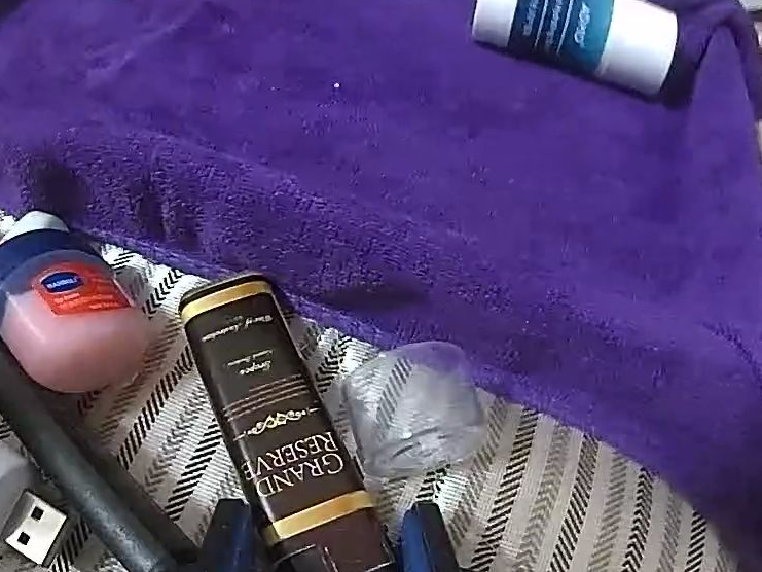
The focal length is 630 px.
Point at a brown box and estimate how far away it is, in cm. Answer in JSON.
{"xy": [285, 442], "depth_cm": 12.5}
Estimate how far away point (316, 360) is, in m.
0.15
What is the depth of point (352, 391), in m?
0.14
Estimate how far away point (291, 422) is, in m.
0.13
